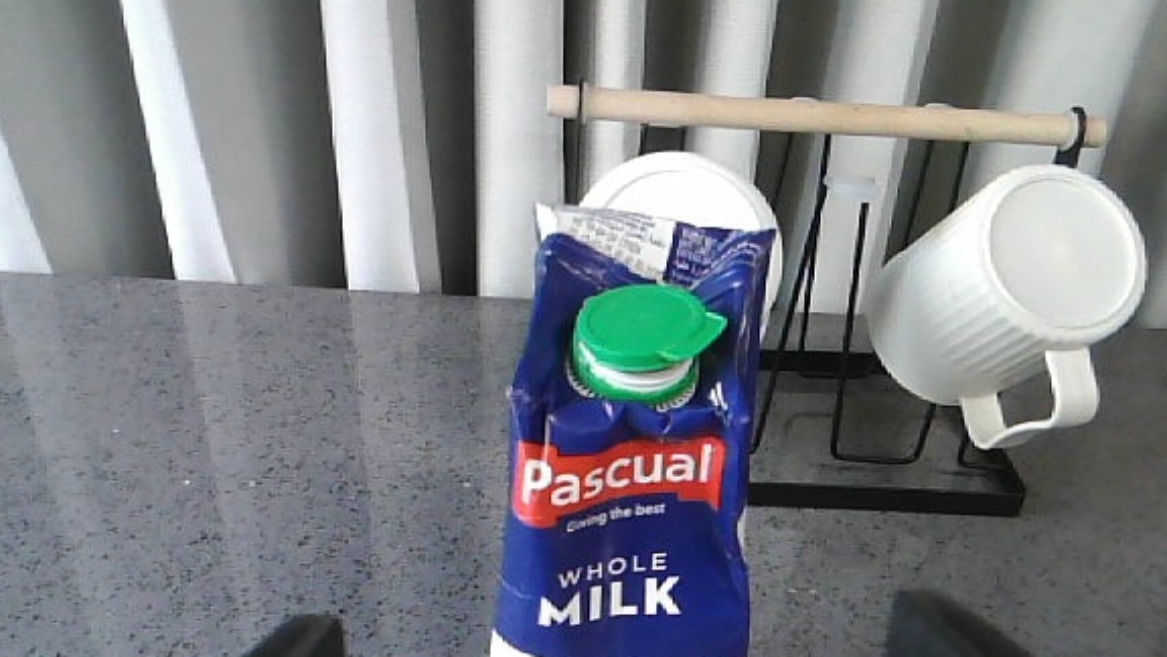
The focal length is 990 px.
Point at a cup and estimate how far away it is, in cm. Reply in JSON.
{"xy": [1030, 274], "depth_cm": 38.4}
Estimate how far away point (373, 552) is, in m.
0.430
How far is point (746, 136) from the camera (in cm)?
56.3
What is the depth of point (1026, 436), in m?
0.416
